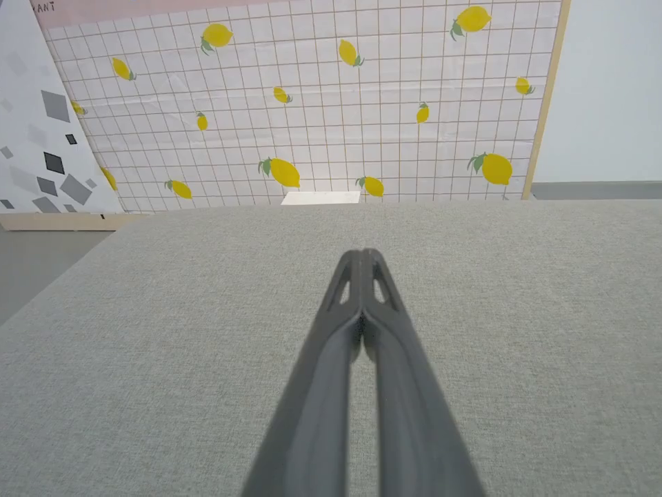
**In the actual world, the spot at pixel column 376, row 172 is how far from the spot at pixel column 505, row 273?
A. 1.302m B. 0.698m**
B. 0.698m

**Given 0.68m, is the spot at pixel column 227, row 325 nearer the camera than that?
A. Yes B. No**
A. Yes

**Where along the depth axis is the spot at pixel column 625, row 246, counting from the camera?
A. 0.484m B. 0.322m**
B. 0.322m

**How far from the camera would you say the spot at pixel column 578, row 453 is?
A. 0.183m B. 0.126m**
A. 0.183m

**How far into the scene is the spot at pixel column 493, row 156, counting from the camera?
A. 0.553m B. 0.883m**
B. 0.883m

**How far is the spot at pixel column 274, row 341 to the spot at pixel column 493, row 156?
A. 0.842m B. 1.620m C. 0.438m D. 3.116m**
A. 0.842m

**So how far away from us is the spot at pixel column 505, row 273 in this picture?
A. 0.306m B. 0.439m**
A. 0.306m

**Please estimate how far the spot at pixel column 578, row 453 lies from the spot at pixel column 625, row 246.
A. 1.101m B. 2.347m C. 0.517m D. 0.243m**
D. 0.243m

